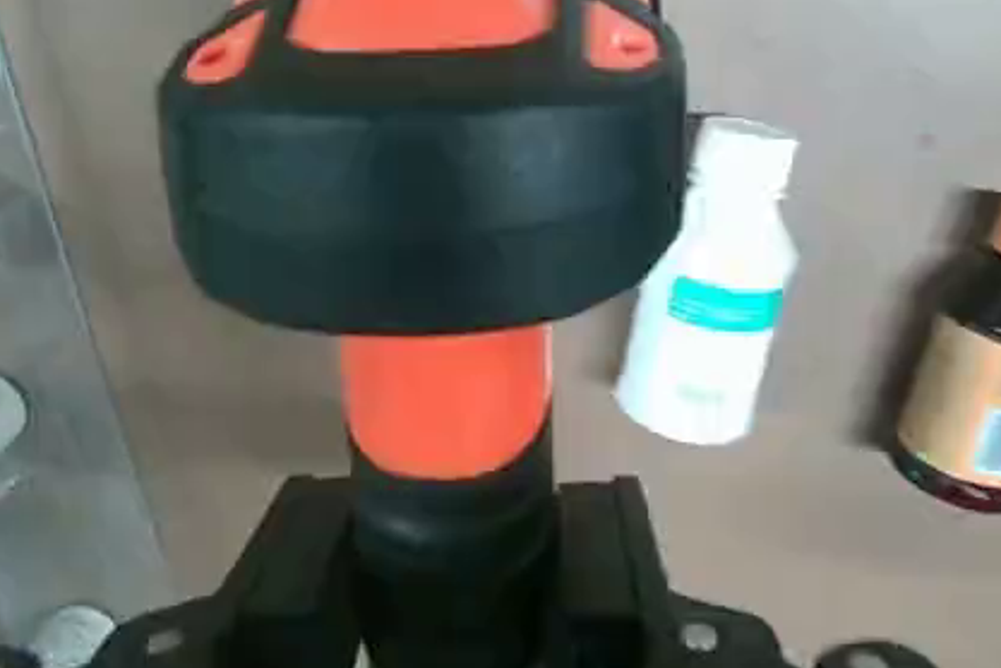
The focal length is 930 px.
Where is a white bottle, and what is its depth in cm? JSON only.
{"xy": [709, 311], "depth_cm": 28.2}
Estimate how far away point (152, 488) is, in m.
0.358
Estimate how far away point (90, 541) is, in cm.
36.7
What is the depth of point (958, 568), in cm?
35.8
